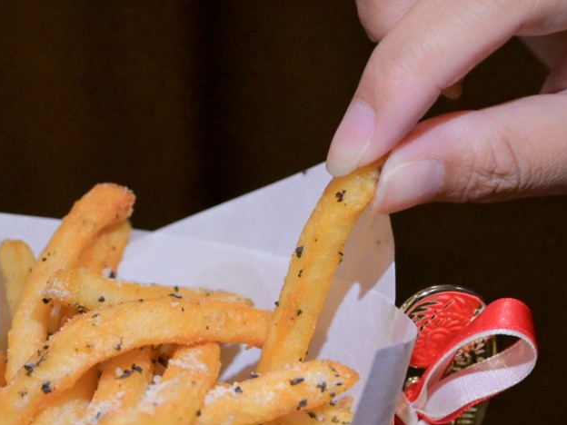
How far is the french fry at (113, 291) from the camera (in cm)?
74.7
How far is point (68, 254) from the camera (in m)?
0.764
